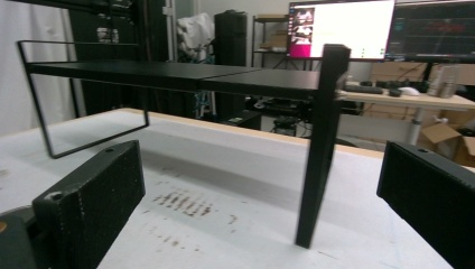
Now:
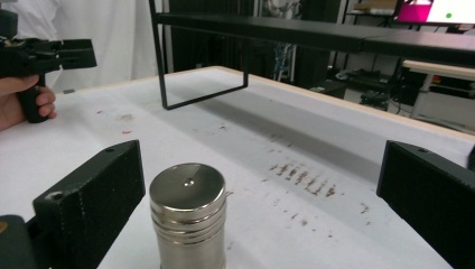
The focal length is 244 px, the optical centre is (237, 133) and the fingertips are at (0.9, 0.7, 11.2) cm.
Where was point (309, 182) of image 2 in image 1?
[188, 205]
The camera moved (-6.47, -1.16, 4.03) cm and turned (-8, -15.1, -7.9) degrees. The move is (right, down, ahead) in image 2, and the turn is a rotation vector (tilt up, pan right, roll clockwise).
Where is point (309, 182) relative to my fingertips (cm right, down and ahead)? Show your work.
Match in image 1: (188, 205)
Lens distortion: small
Corrected for the turn = (188, 205) rotated by (8, 15.1, 7.9) degrees = (247, 165)
Parallax in x = 247 - 309 = -62 px
Pixels from centre = 247 - 237 = 10 px
Depth = (focal length * move right - pixels from centre * move ahead) / parallax = (244 * (-6.47) - 10 * 4.03) / (-62) = (-1578.68 - 40.3) / (-62) = -1618.98 / (-62) = 26.1 cm
Right of the camera = (x - centre x) * depth / focal length = (309 - 237) * 26.1 / 244 = 7.7 cm
Down from the camera = (y - centre y) * depth / focal length = (182 - 133) * 26.1 / 244 = 5.2 cm
From the fingertips = (right, down, depth) - fingertips = (7.7, 5.2, 26.1) - (0.9, 0.7, 11.2) = (6.8, 4.5, 14.9) cm
Would the fingertips close on that exact spot? no
